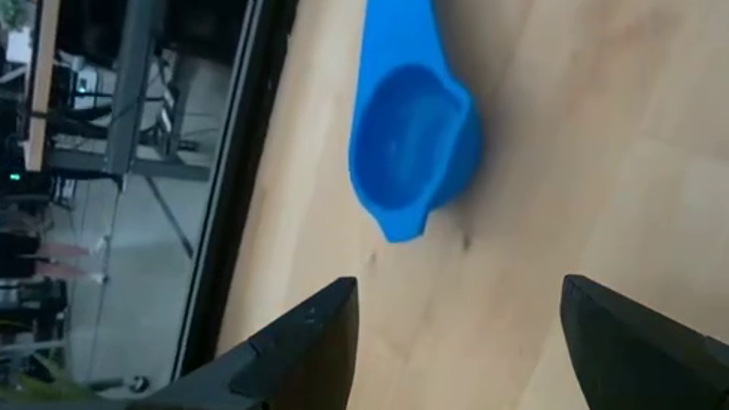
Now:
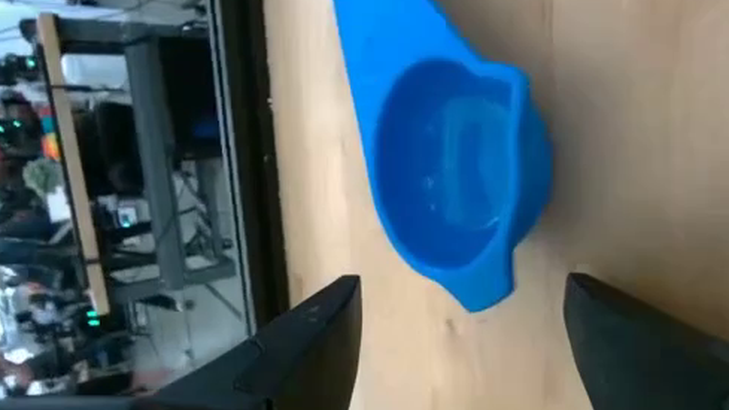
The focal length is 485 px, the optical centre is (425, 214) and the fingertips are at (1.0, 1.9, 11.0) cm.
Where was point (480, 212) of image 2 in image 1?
[419, 177]
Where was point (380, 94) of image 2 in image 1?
[378, 77]
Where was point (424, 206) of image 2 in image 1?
[382, 164]
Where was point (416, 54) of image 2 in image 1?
[412, 57]
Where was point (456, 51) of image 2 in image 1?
[438, 66]
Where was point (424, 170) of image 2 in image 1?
[391, 138]
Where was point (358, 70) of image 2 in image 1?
[368, 53]
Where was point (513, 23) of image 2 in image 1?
[486, 59]
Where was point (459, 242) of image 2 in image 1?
[397, 193]
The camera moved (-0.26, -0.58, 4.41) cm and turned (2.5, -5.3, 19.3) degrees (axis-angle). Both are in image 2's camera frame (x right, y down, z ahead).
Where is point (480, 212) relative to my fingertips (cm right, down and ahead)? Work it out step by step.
Match in image 1: (419, 177)
Lens distortion: small
Without the rotation = (419, 177) rotated by (-2.5, 5.3, -19.3) degrees = (455, 194)
Disparity in x = 455 - 480 = -25 px
Pixels from centre = 455 - 425 = 30 px
Depth = (focal length * move right - pixels from centre * move ahead) / disparity = (485 * (-0.26) - 30 * 4.41) / (-25) = (-126.1 - 132.3) / (-25) = -258.4 / (-25) = 10.3 cm
Right of the camera = (x - centre x) * depth / focal length = (480 - 425) * 10.3 / 485 = 1.2 cm
Down from the camera = (y - centre y) * depth / focal length = (212 - 214) * 10.3 / 485 = 0.0 cm
From the fingertips = (right, down, depth) - fingertips = (1.2, 0.0, 10.3) - (1.0, 1.9, 11.0) = (0.2, -1.9, -0.7) cm
Is that point where the fingertips would close? no
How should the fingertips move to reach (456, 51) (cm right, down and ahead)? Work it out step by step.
Match in image 1: (438, 66)
Lens distortion: small
Without the rotation = (438, 66) rotated by (-2.5, 5.3, -19.3) degrees = (436, 85)
Disparity in y = 85 - 51 = 34 px
Pixels from centre = 85 - 214 = -129 px
Depth = (focal length * move down - pixels from centre * move ahead) / disparity = (485 * (-0.58) - (-129) * 4.41) / 34 = (-281.3 - (-568.89)) / 34 = 287.59 / 34 = 8.5 cm
Right of the camera = (x - centre x) * depth / focal length = (456 - 425) * 8.5 / 485 = 0.5 cm
Down from the camera = (y - centre y) * depth / focal length = (51 - 214) * 8.5 / 485 = -2.9 cm
From the fingertips = (right, down, depth) - fingertips = (0.5, -2.9, 8.5) - (1.0, 1.9, 11.0) = (-0.5, -4.8, -2.5) cm
Is that point where the fingertips would close? no
